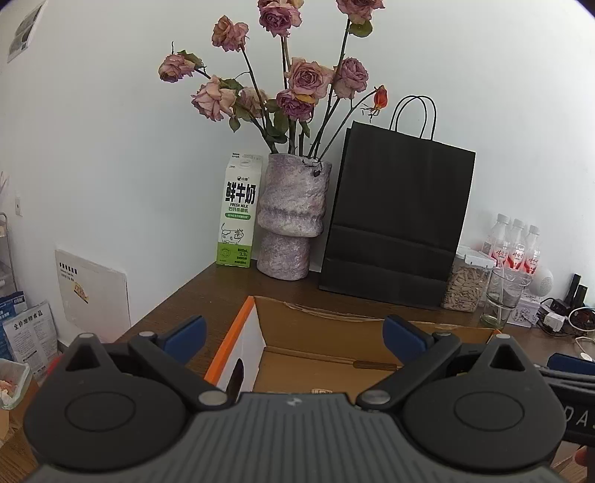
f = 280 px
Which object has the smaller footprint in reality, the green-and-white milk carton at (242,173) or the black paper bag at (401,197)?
green-and-white milk carton
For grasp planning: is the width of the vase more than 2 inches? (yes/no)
Yes
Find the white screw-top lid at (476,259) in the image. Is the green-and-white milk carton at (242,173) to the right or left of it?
left
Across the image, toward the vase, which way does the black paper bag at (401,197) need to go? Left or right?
left
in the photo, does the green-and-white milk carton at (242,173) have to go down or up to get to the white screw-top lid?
down
